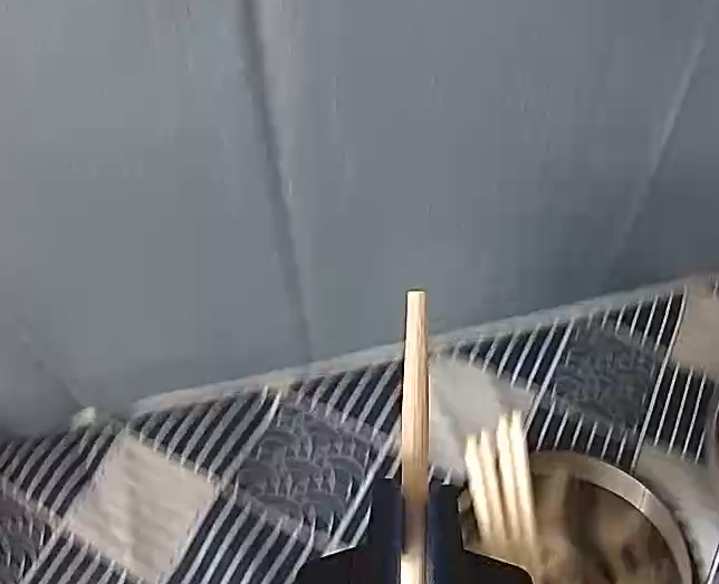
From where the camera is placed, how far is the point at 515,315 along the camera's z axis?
17.65 inches

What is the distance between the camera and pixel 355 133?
0.285 meters

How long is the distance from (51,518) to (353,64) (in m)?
0.317

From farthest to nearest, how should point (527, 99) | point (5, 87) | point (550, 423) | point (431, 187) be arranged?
point (550, 423), point (431, 187), point (527, 99), point (5, 87)

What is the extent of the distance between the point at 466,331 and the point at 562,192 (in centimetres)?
13.2

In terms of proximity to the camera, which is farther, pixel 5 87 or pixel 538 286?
pixel 538 286

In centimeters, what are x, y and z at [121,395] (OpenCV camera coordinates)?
(-14.7, 6.2, 40.1)

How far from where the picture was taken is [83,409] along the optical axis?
1.314ft

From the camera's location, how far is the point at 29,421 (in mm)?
396

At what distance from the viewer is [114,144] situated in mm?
256

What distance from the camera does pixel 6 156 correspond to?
24.4 centimetres

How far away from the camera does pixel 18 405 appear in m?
0.379

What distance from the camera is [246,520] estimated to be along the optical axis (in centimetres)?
38.2

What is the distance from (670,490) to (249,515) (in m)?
0.262

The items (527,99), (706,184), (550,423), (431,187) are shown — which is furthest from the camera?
(550,423)

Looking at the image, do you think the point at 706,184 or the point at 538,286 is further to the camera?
the point at 538,286

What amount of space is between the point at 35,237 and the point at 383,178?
15.9 cm

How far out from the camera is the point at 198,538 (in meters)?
0.375

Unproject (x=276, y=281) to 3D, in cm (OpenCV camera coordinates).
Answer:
(-4.3, -0.5, 35.5)

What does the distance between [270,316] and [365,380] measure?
91mm

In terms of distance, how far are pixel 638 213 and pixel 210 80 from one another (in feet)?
0.859

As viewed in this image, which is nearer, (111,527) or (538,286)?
(111,527)

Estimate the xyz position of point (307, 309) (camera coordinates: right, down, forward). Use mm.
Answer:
(-29, 10, 382)
